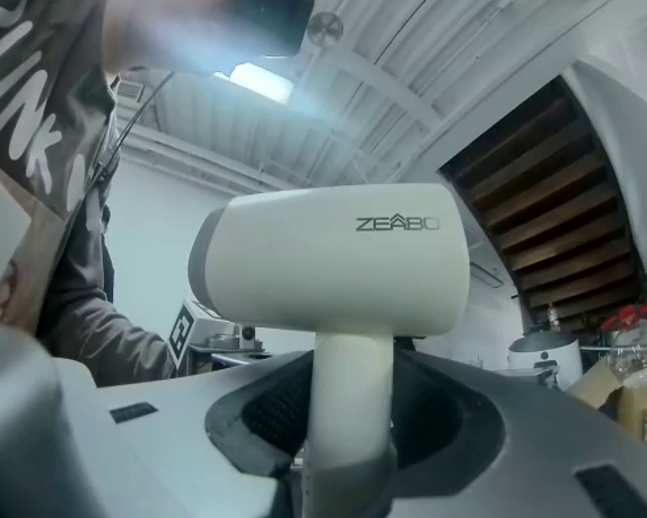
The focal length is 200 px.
How much further away from here is point <350, 76> than the hair dryer near <333, 266> in centimetres? Tell me briefly.

Close to 105.1 cm.

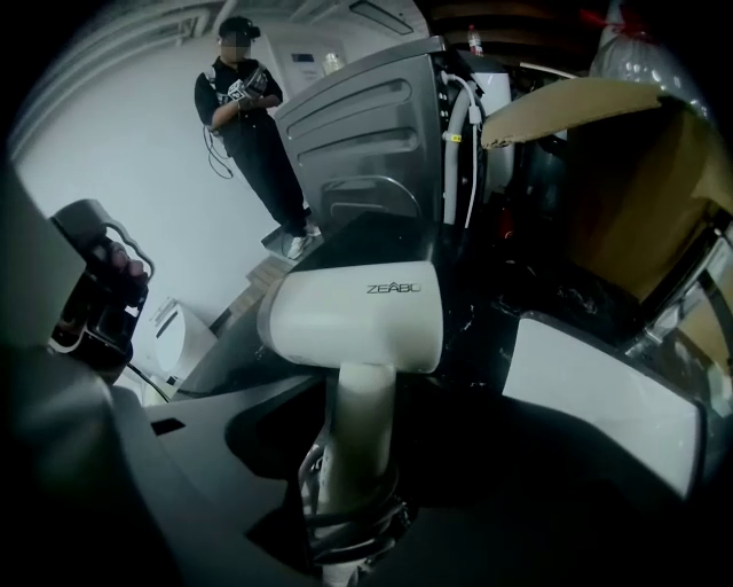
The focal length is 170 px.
How much further away from here is point <402, 153> than point <367, 425> in centimetres? Tell me briefly.

Close to 21.8 cm.

